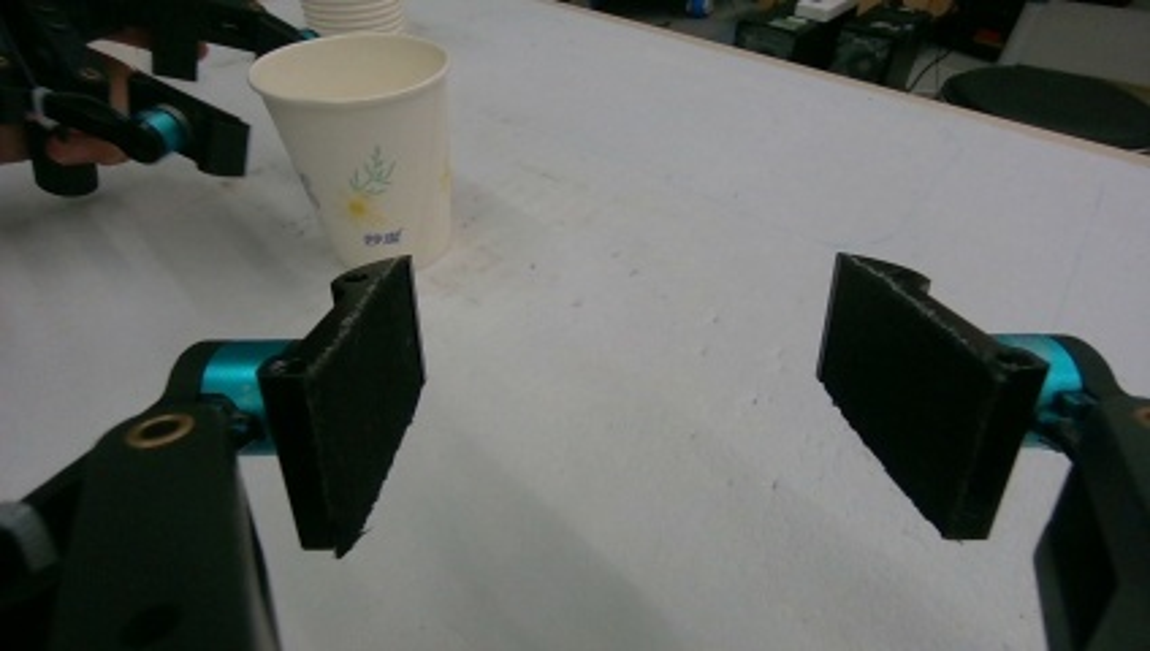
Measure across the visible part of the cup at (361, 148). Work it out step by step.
Physical span ≈ 6.0 cm
Opposite edges: (285, 150), (447, 146)
Span in pixels = sqrt((447 - 285)^2 + (150 - 146)^2) = 162 px
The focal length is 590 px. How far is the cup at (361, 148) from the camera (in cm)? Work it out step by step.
Distance = focal length * physical span / span in pixels = 590 * 6.0 / 162 = 21.9 cm
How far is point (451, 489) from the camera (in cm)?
17.9
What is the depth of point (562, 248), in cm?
26.9
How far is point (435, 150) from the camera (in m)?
0.230
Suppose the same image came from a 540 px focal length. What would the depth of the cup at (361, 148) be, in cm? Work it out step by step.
Distance = focal length * physical span / span in pixels = 540 * 6.0 / 162 = 20.0 cm
